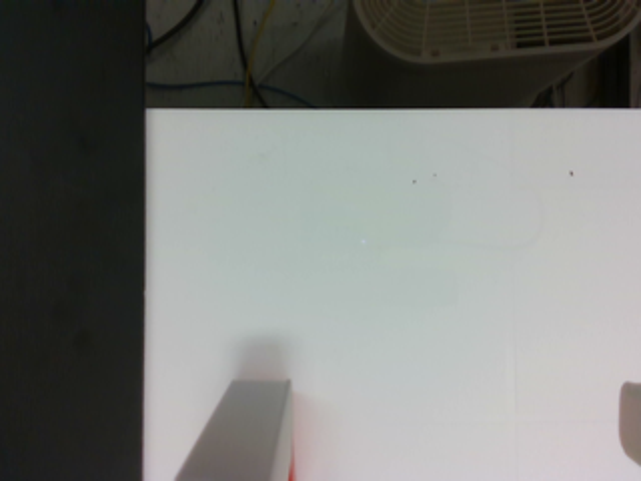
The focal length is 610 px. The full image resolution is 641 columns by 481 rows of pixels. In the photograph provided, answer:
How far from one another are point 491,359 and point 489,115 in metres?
0.12

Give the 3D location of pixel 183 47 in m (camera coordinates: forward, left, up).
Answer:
(1.276, 0.287, 0.396)

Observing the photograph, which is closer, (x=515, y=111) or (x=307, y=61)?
(x=515, y=111)

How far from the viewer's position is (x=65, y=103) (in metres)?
0.31

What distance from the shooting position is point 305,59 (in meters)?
1.26

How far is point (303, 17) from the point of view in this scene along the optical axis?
4.148ft

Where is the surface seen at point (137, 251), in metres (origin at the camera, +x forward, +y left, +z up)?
(0.311, 0.093, -0.006)

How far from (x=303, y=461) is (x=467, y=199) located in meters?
0.16

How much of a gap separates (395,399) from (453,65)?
2.117 feet

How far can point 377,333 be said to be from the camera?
1.027 feet

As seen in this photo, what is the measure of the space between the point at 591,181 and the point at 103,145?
0.25 m

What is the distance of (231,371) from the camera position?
1.029ft

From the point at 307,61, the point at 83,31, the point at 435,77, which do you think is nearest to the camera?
the point at 83,31

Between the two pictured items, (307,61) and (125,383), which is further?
(307,61)

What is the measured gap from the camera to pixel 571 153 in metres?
0.31

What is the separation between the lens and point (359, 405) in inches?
12.35

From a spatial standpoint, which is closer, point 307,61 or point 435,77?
point 435,77

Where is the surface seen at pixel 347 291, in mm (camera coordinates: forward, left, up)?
(313, -13, -27)

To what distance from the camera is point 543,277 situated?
313 mm

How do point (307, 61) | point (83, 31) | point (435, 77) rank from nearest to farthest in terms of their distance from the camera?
1. point (83, 31)
2. point (435, 77)
3. point (307, 61)

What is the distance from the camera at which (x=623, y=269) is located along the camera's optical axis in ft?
1.03

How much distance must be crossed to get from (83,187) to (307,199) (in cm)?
11.3

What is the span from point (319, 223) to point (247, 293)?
0.05 metres
